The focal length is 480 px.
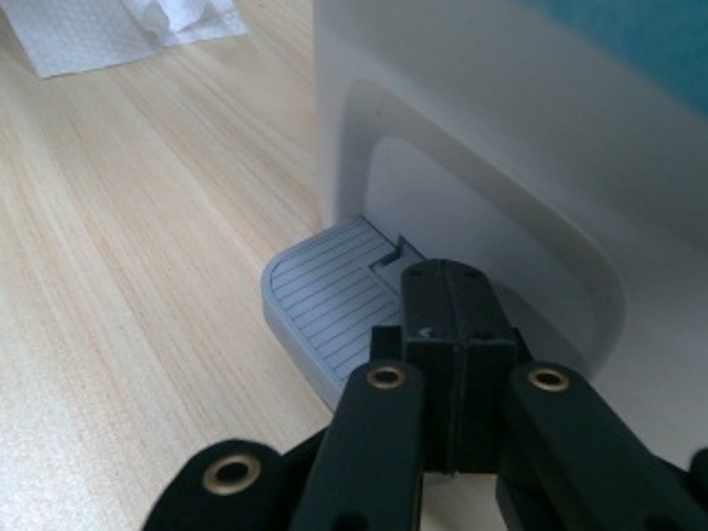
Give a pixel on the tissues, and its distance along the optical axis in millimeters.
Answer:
(122, 27), 245 millimeters

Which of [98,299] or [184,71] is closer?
[98,299]

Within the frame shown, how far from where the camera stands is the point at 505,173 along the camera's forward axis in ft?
0.269

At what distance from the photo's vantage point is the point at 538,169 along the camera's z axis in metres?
0.075

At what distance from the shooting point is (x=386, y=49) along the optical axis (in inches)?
3.55

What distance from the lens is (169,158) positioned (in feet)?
0.611

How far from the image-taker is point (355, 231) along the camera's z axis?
0.445ft

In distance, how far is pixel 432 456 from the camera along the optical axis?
0.073 m

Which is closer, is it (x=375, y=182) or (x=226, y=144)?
(x=375, y=182)

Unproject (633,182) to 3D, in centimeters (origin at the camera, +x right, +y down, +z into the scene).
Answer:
(3.9, -1.1, 6.3)

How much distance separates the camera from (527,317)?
0.086m

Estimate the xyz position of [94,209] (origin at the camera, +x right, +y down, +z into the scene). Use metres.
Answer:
(-0.086, -0.019, 0.166)

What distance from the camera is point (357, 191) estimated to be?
130 mm

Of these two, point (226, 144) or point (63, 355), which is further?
point (226, 144)

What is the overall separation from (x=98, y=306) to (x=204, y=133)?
0.087m

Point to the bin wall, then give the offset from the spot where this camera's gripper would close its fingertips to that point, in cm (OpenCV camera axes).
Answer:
(587, 167), offset (1.6, -2.1, -4.4)

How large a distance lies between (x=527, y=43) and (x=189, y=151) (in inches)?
6.01

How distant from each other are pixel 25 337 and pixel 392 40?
121 millimetres

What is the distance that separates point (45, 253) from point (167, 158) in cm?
5.5
